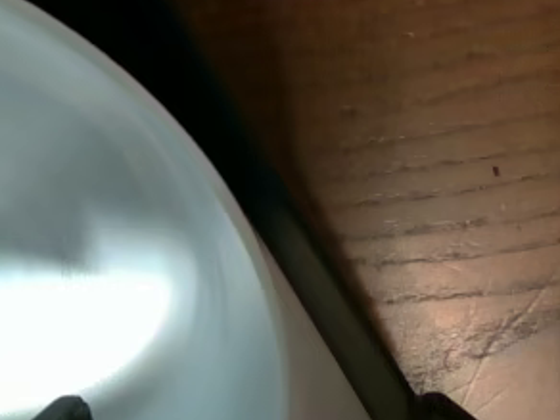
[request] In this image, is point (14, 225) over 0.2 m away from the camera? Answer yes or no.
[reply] No
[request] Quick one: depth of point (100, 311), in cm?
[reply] 11.5 cm
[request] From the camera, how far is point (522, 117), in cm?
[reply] 12.3 cm
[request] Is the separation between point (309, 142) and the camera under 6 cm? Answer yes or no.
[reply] No
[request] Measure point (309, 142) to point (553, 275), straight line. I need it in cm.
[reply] 6.1 cm
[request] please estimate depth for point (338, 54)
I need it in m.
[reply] 0.115 m
